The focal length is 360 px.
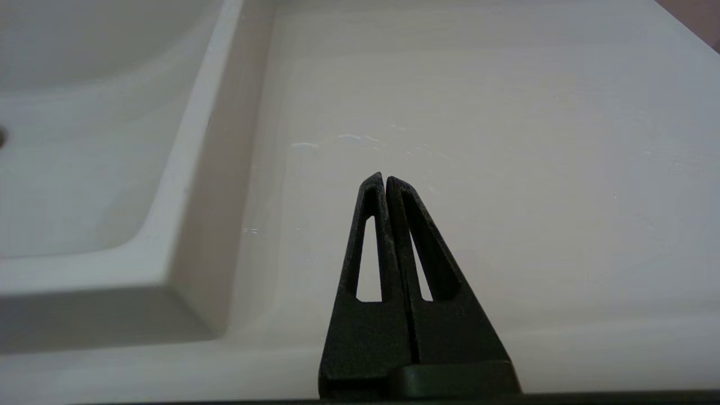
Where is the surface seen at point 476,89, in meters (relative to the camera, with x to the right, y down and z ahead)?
(0.090, -0.091, 0.287)

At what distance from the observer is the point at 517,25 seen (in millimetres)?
337

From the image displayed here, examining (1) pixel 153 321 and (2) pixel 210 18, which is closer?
(1) pixel 153 321

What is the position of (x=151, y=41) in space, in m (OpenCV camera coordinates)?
(-0.211, -0.162, 0.359)

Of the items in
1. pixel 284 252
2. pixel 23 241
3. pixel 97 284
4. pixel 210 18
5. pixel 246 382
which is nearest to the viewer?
pixel 97 284

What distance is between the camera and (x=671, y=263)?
19.8 cm

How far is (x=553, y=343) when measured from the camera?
17.5cm

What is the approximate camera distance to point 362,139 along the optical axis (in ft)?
0.85

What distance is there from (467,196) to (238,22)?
19.3 cm

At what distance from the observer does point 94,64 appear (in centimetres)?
36.8

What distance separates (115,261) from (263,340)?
78 mm

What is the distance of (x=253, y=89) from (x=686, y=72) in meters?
0.34

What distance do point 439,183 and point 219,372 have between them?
0.16 m

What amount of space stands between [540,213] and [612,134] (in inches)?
3.70

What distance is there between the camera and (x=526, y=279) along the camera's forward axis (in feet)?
0.64

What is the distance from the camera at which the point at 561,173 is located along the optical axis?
0.775 feet

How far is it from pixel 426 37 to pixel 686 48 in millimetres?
219

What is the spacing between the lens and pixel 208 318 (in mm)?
171

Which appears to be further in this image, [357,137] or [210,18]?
[210,18]

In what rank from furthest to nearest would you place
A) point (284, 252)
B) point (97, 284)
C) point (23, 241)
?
point (23, 241)
point (284, 252)
point (97, 284)

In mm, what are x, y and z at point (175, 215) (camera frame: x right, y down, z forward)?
(-80, 5, 154)

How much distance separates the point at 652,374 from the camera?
0.17 metres

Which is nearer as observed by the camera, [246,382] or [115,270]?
[115,270]
